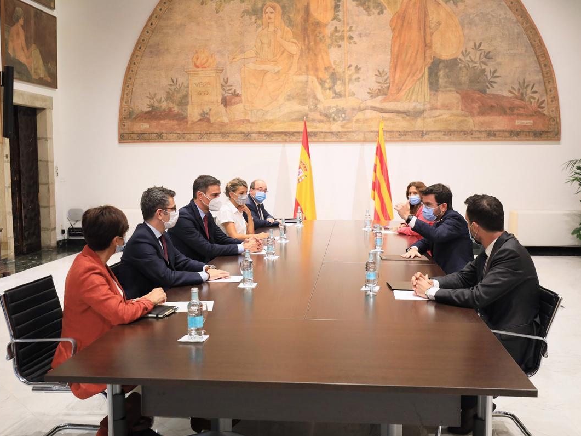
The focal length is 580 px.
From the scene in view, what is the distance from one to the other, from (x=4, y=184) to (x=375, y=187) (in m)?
5.97

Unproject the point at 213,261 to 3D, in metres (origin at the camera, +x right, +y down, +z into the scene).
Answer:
(-0.62, 0.35, 4.72)

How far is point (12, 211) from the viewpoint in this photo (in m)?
9.54

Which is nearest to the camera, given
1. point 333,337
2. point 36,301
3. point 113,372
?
point 113,372

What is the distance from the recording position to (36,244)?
10415mm

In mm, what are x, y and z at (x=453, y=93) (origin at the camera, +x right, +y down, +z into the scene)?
(2822, -2152, 10068)

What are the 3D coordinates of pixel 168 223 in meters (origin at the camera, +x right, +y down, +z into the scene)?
(-0.78, 0.04, 3.71)

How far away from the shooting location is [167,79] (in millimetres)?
10573

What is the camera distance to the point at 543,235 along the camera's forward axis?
993 cm

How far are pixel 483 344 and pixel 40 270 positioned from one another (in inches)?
297

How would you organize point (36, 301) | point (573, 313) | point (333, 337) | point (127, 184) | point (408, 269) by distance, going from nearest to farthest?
point (333, 337), point (36, 301), point (408, 269), point (573, 313), point (127, 184)

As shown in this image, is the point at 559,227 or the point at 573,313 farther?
the point at 559,227

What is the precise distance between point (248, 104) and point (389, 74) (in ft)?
8.38

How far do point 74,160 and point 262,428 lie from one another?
28.6 feet

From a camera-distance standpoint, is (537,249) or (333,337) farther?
(537,249)

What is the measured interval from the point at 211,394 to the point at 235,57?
29.6 feet

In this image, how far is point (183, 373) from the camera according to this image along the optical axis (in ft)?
6.97

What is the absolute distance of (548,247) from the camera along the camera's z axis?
1011cm

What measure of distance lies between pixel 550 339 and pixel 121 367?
4.29 m

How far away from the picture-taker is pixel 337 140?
10.4 metres

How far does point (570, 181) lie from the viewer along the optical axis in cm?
987

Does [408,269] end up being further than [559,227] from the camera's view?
No

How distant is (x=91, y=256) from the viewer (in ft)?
9.73
